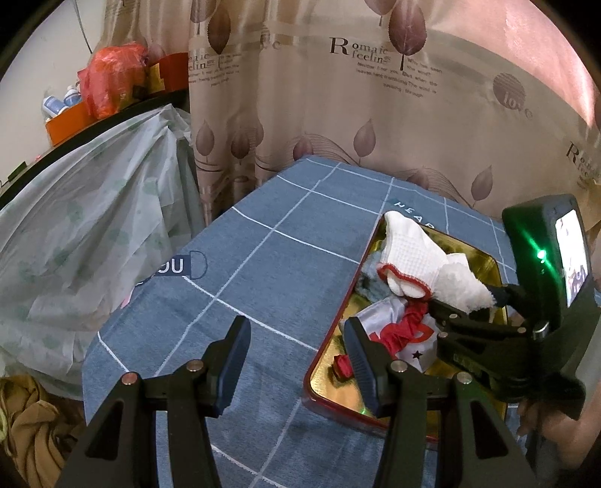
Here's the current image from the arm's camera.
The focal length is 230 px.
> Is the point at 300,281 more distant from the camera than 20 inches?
no
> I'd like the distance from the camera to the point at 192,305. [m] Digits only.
0.22
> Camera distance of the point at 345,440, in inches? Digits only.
5
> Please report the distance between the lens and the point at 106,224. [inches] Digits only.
17
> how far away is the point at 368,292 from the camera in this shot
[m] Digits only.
0.23
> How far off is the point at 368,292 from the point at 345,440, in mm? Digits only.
146
